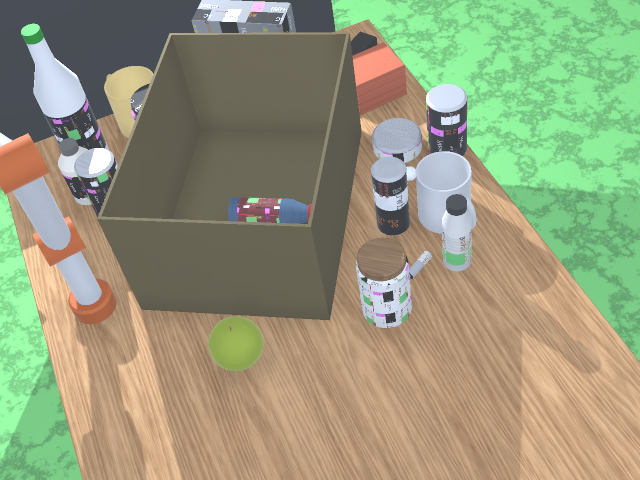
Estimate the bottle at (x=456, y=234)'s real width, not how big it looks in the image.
0.04 m
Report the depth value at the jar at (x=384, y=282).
1.24 m
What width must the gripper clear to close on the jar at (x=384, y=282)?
0.07 m
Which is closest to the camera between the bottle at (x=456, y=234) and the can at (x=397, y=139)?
the bottle
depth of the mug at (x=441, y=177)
1.44 m
